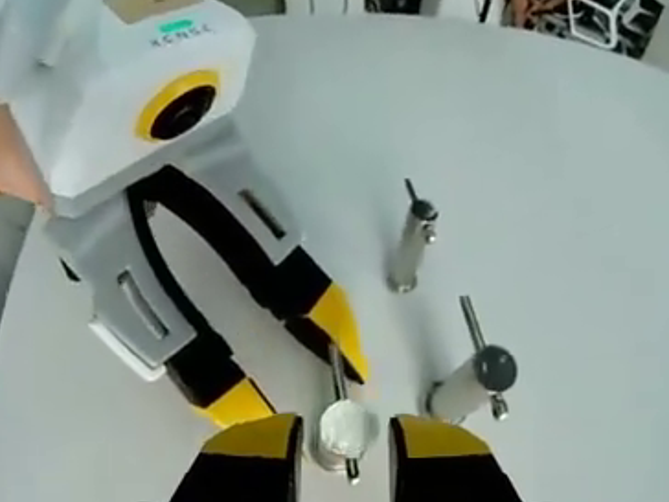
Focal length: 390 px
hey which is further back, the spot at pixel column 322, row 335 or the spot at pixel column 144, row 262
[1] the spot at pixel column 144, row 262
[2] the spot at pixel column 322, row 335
2
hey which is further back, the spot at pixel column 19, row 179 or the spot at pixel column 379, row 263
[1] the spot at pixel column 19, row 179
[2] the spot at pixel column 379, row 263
2
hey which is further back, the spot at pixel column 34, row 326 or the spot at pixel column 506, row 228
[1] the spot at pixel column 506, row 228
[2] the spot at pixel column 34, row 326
1
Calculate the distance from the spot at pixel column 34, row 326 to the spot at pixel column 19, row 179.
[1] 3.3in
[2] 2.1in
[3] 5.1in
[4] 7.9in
3
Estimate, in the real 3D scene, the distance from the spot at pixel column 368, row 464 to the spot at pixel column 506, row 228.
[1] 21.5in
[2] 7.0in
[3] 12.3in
2
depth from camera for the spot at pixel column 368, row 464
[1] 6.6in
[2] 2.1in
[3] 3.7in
1
